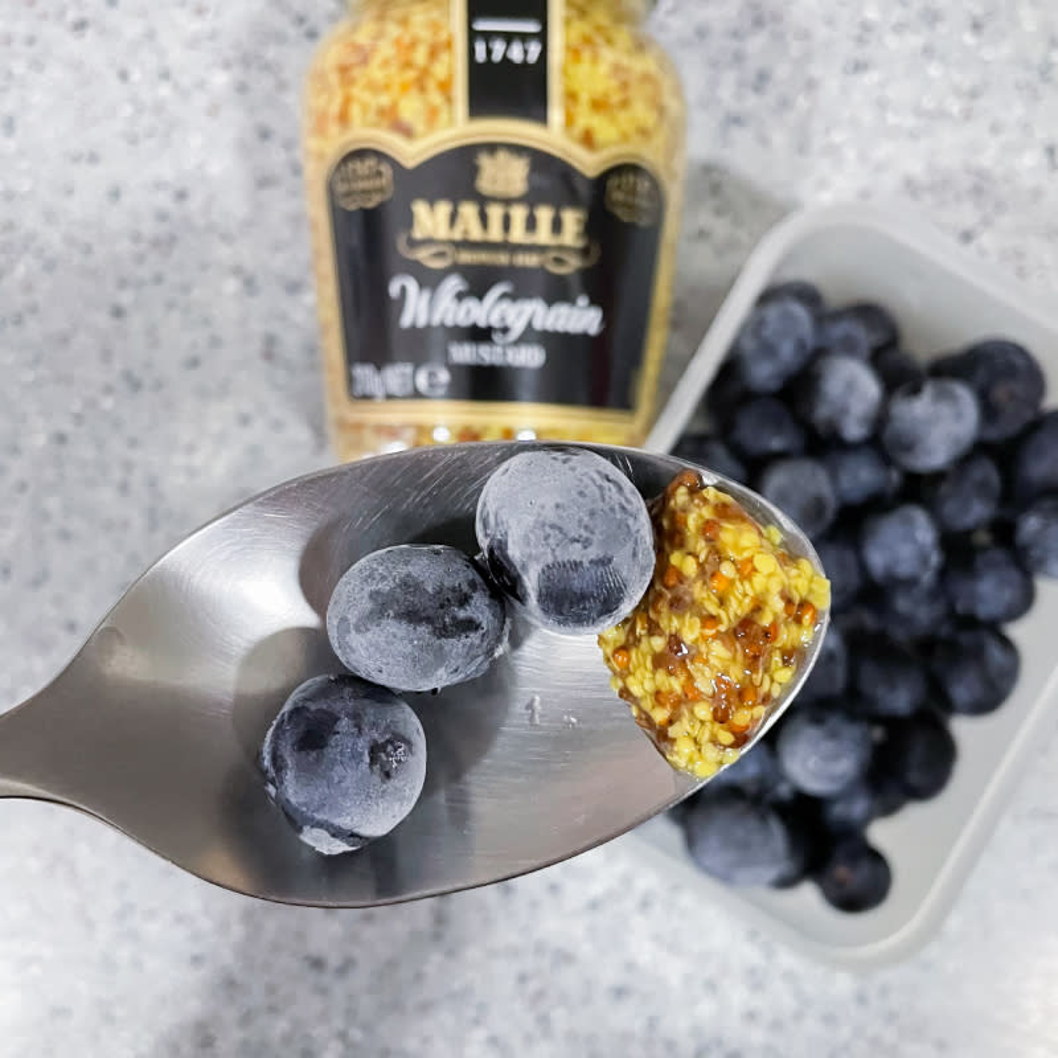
the black label at (x=495, y=275) camera depth: 26.8 cm
the gold lettering at (x=499, y=224) distance from the black label at (x=495, y=275): 0.9 cm
depth order the surface at (x=450, y=815) vs the surface at (x=103, y=3) - farther: The surface at (x=103, y=3)
the gold lettering at (x=499, y=224) depth: 26.4 cm
depth of the surface at (x=393, y=583): 21.9 cm
the surface at (x=968, y=844) z distance from camera: 29.7 cm
d(the surface at (x=103, y=3), the surface at (x=968, y=844)): 23.7 cm
